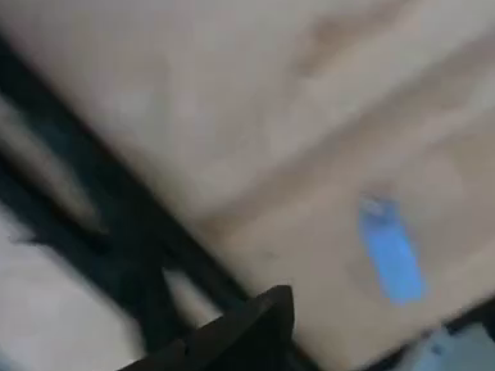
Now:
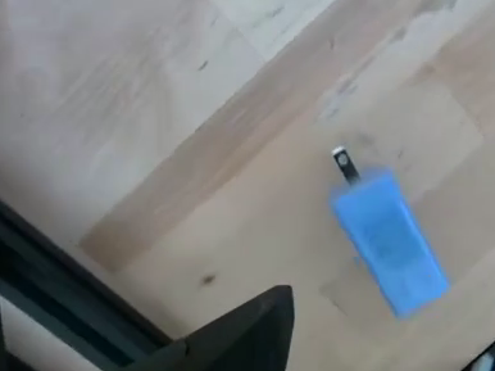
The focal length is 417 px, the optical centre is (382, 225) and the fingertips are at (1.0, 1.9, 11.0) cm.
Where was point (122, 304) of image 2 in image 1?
[218, 264]
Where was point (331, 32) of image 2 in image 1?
[379, 116]
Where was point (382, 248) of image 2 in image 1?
[386, 262]
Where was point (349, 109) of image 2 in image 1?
[381, 166]
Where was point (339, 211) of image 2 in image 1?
[362, 232]
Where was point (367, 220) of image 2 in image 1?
[378, 245]
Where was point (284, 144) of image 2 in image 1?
[334, 182]
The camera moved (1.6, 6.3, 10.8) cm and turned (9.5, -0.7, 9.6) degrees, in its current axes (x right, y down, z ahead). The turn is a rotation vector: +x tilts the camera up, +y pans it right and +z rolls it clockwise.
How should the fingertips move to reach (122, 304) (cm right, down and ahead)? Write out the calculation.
In image 1: (218, 264)
Lens distortion: small
Without the rotation = (218, 264) rotated by (-9.5, 0.7, -9.6) degrees = (233, 362)
Disparity in x = 233 - 122 = 111 px
Pixels from centre = 233 - 382 = -149 px
Depth = (focal length * move right - pixels from centre * move ahead) / disparity = (417 * 1.6 - (-149) * 10.8) / 111 = (667.2 - (-1609.2)) / 111 = 2276.4 / 111 = 20.5 cm
Right of the camera: about -13.0 cm
Down from the camera: about 4.0 cm
From the fingertips = (right, down, depth) - fingertips = (-13.0, 4.0, 20.5) - (1.0, 1.9, 11.0) = (-14.0, 2.1, 9.5) cm
Between the fingers? no
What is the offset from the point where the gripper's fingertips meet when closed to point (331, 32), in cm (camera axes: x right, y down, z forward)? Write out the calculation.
In image 1: (379, 116)
Lens distortion: small
Without the rotation = (379, 116) rotated by (-9.5, 0.7, -9.6) degrees = (372, 189)
Disparity in y = 189 - 32 = 157 px
Pixels from centre = 189 - 225 = -36 px
Depth = (focal length * move down - pixels from centre * move ahead) / disparity = (417 * 6.3 - (-36) * 10.8) / 157 = (2627.1 - (-388.8)) / 157 = 3015.9 / 157 = 19.2 cm
Right of the camera = (x - centre x) * depth / focal length = (331 - 382) * 19.2 / 417 = -2.3 cm
Down from the camera = (y - centre y) * depth / focal length = (32 - 225) * 19.2 / 417 = -8.9 cm
From the fingertips = (right, down, depth) - fingertips = (-2.3, -8.9, 19.2) - (1.0, 1.9, 11.0) = (-3.3, -10.8, 8.2) cm
Between the fingers? no
